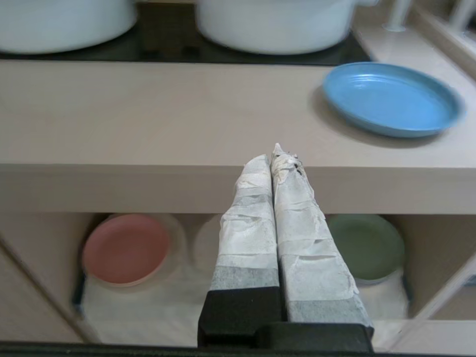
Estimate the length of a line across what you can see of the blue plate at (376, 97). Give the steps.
True span: about 19.2 cm
Opposite edges: (321, 86), (461, 115)
Span in pixels = sqrt((461 - 321)^2 + (115 - 86)^2) = 143 px
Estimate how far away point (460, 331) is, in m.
0.764
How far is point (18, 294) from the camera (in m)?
0.568
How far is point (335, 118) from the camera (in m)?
0.446
